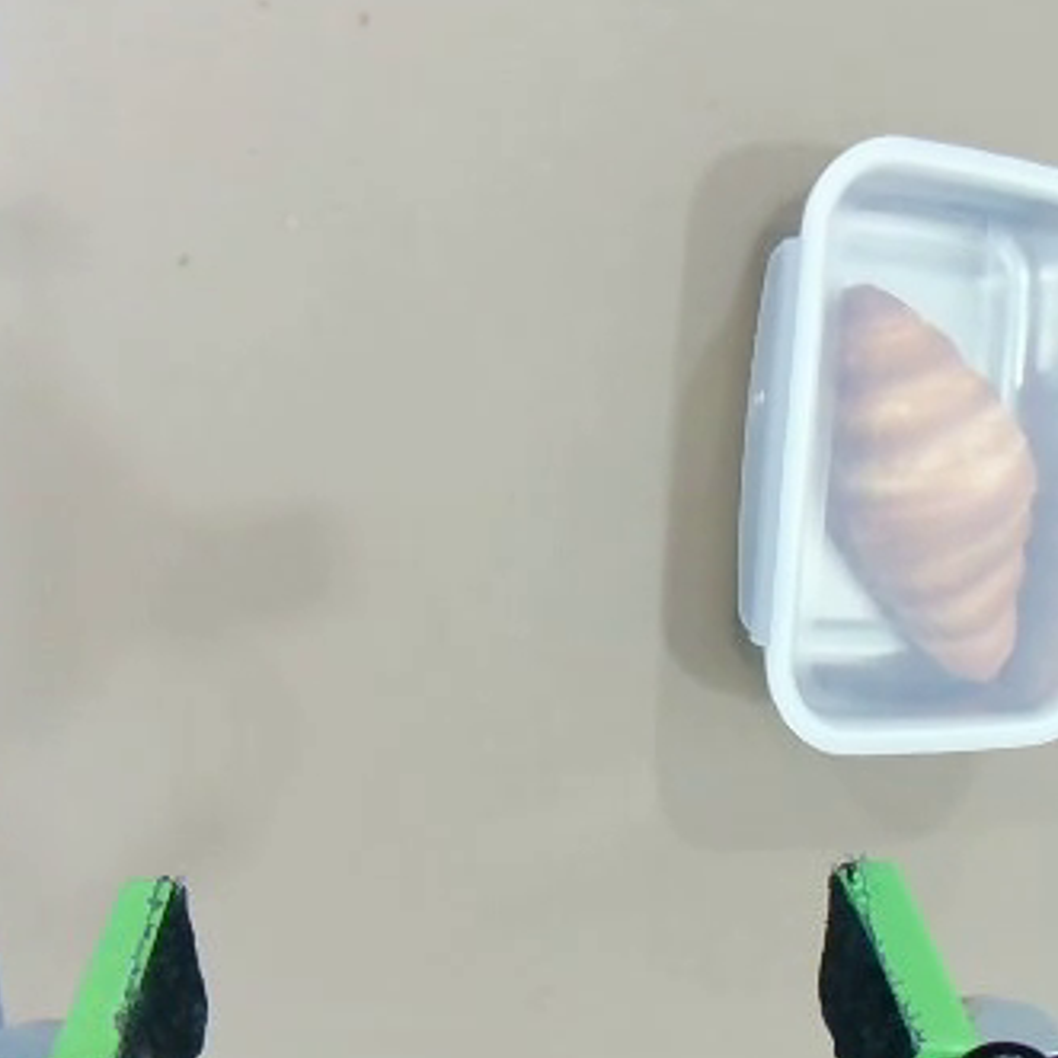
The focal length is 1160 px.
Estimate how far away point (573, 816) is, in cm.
41.4
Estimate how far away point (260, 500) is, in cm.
36.9
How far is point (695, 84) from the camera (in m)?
0.37
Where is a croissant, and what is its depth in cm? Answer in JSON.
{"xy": [931, 481], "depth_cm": 41.5}
